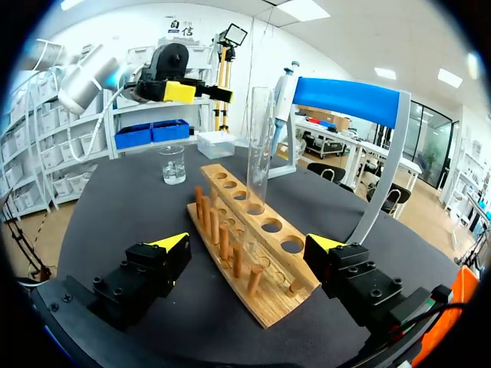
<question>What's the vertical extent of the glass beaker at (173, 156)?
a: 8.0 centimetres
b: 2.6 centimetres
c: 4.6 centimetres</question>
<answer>a: 8.0 centimetres</answer>
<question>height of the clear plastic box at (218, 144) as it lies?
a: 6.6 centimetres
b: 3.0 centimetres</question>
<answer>a: 6.6 centimetres</answer>
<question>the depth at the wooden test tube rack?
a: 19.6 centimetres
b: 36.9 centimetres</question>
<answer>a: 19.6 centimetres</answer>
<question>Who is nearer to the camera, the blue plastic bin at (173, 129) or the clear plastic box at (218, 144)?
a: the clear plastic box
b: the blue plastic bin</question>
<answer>a: the clear plastic box</answer>
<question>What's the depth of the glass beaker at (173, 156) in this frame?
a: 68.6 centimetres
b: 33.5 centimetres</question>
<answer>b: 33.5 centimetres</answer>
